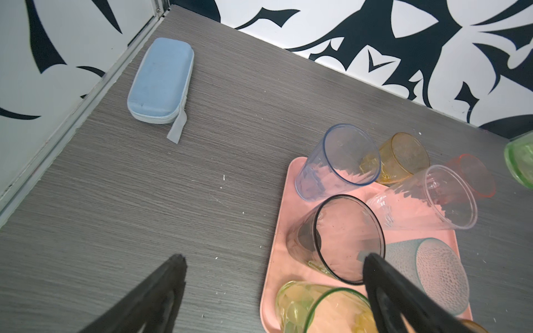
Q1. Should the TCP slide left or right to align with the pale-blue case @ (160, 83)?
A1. Left, judging by the image.

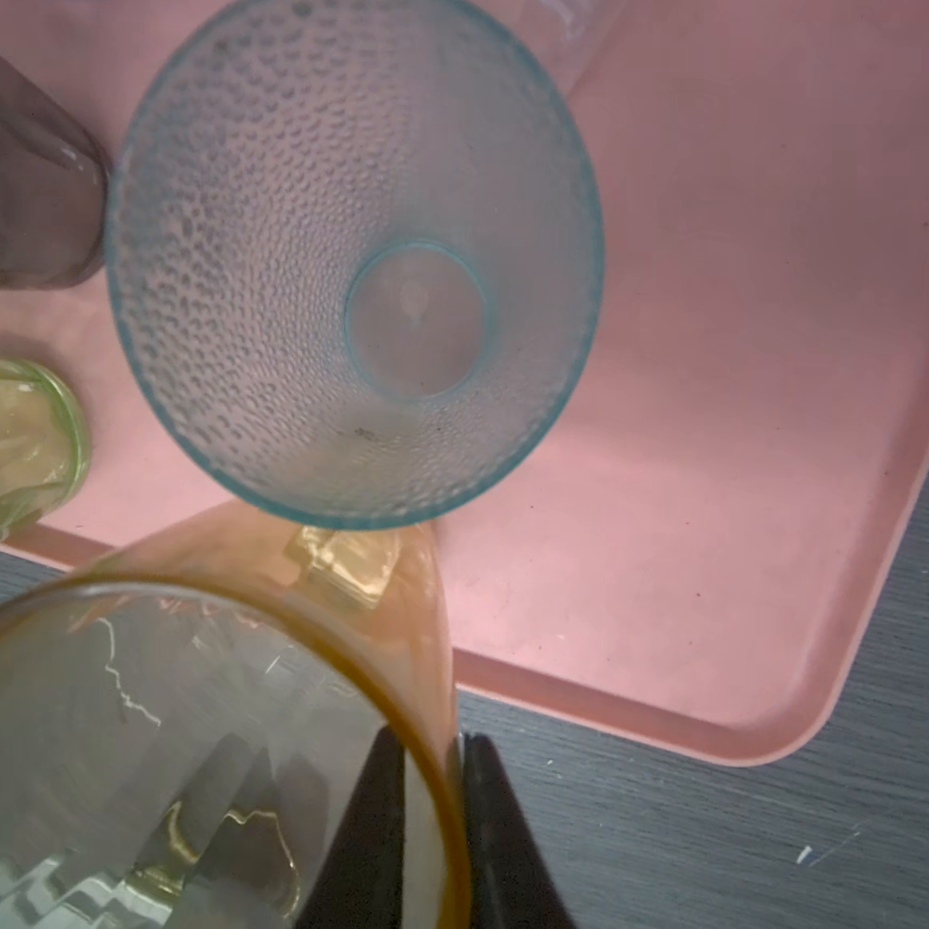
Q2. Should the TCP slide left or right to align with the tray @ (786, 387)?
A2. Right, judging by the image.

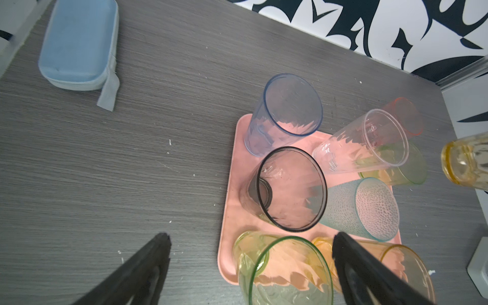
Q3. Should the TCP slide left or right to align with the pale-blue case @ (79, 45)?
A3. Left, judging by the image.

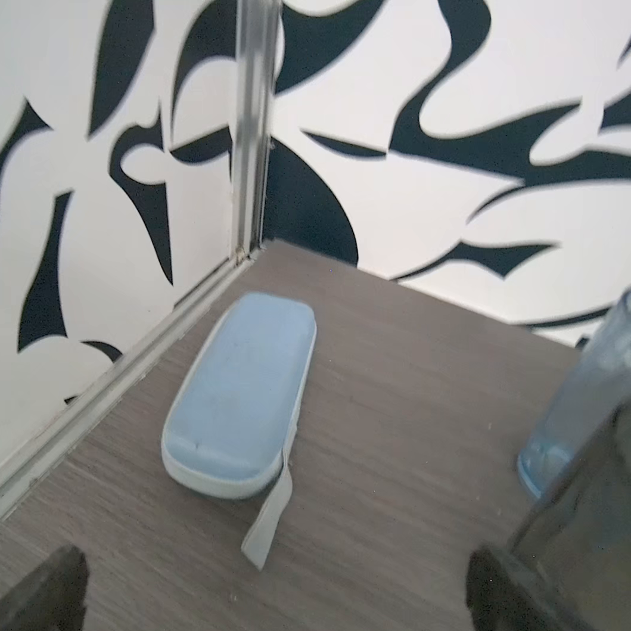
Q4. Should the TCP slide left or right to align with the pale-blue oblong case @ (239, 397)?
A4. Left, judging by the image.

